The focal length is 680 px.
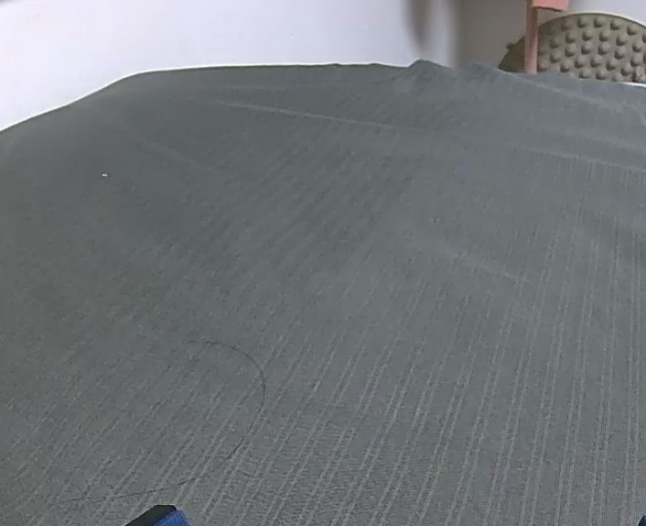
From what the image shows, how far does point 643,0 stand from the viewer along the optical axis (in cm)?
126.4

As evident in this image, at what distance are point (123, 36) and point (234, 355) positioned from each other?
1.578ft

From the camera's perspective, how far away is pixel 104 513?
0.154m

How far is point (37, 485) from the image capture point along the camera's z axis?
0.538 ft

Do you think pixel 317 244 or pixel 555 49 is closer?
pixel 317 244

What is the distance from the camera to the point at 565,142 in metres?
0.328

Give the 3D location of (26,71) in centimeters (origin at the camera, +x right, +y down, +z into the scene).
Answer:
(-23.7, -15.7, 50.3)

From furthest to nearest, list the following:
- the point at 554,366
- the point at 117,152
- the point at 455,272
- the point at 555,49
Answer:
the point at 555,49 → the point at 117,152 → the point at 455,272 → the point at 554,366

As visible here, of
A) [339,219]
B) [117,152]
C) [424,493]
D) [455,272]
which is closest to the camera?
[424,493]

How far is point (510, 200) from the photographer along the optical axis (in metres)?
0.277

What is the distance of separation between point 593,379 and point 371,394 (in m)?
0.062

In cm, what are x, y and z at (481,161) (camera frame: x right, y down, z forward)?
(7.2, -4.8, 31.4)

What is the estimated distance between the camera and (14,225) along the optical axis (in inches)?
12.33

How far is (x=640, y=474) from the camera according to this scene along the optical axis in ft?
0.484

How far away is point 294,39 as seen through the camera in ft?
2.837

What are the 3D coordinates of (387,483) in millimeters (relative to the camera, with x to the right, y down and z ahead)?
(15, 52, 157)

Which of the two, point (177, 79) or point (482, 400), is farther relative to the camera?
point (177, 79)

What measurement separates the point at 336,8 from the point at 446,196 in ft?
2.443

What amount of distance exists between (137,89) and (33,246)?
0.888 feet

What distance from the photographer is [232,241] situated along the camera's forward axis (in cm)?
26.9

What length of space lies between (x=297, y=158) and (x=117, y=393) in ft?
0.576

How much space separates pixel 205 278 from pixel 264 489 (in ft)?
0.341

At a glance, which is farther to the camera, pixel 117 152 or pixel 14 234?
pixel 117 152
